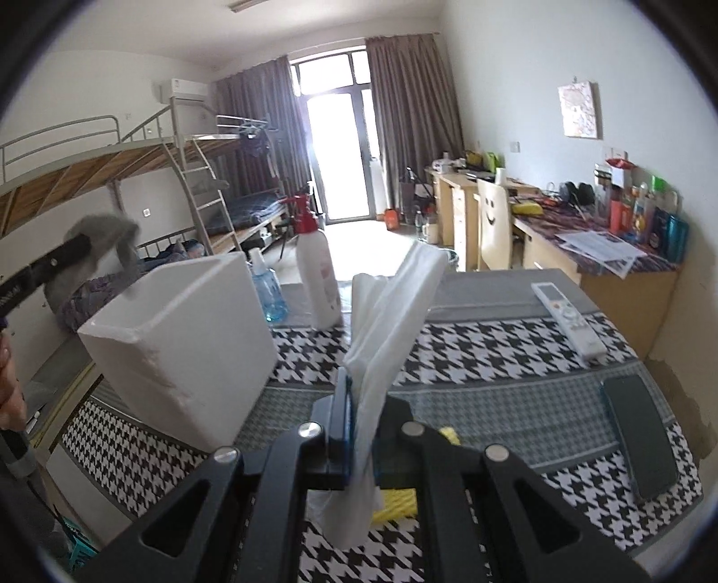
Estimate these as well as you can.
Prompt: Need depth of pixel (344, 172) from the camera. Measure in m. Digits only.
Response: 3.60

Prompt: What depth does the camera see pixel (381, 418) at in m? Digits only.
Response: 0.09

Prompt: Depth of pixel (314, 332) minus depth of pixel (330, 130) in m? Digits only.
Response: -2.87

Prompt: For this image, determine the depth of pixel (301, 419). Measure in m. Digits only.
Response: 0.28

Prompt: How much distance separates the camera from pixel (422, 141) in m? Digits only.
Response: 3.11

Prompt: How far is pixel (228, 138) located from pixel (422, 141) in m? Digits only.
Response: 2.39

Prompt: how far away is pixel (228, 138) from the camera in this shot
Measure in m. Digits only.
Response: 2.13

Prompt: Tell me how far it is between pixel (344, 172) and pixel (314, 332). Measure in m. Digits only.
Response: 3.73

